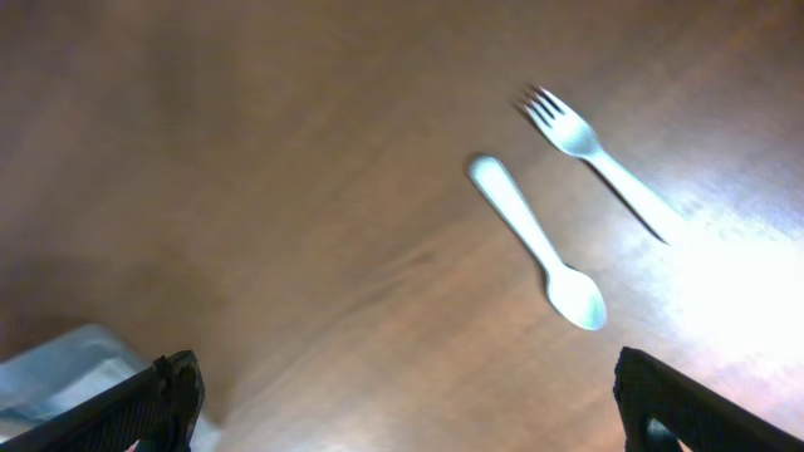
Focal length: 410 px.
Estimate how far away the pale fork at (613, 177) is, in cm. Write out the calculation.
Real size ≈ 15.6 cm
Opposite edges: (530, 94), (678, 242)
Size in the image = √((678 - 530)² + (242 - 94)²) = 209 px
Distance from the camera = focal length × real size / size in the image = 410 × 15.6 / 209 = 30.6 cm
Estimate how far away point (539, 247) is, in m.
0.315
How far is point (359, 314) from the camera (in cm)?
34.9
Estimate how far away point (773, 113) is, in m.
0.281
